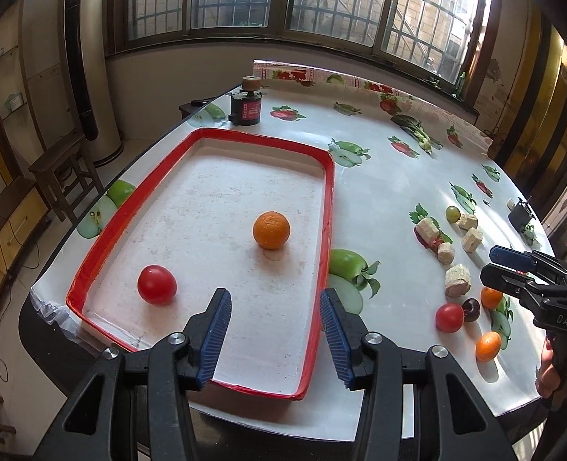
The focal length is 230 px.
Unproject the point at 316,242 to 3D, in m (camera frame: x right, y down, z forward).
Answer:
(0.034, 0.012, 0.240)

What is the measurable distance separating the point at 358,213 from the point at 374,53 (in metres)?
1.389

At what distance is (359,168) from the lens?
35.2 centimetres

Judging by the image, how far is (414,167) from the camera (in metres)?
0.396

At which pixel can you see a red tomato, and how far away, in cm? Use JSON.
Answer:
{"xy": [156, 284], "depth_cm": 15.5}

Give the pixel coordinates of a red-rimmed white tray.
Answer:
(326, 198)

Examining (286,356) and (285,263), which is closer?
(286,356)

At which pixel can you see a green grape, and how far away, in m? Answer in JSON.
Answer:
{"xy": [452, 214], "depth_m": 0.295}

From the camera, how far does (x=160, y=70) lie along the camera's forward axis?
1211mm

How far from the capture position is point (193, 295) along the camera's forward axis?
18.2 cm

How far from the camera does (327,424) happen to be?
12.9 centimetres

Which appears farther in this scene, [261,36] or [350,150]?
[261,36]

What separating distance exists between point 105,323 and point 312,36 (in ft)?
5.299

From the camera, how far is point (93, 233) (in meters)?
0.190

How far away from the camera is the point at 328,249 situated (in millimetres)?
199

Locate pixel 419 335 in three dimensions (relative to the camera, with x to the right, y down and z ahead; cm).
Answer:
(13.6, 10.2, 18.5)

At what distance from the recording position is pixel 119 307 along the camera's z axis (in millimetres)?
159

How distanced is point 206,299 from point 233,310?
0.025 m

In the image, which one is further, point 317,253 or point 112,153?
point 112,153

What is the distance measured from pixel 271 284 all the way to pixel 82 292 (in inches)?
6.95

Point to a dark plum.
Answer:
(471,309)
